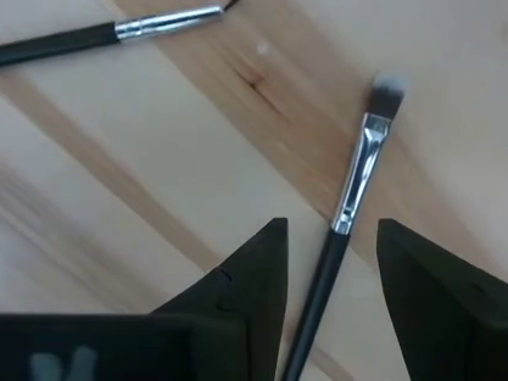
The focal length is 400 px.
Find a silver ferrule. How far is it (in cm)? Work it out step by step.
Location: (374, 132)
Edge pixels: (343, 233), (379, 116)
Span in the image = √((379 − 343)² + (233 − 116)²) = 122 px
Physical span ≈ 4.1 cm
Distance from the camera = focal length × physical span / span in the image = 400 × 4.1 / 122 = 13.4 cm
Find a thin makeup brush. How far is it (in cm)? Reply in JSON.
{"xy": [385, 100], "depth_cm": 12.1}
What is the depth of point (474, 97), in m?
0.124
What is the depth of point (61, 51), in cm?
10.6
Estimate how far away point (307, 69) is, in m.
0.116
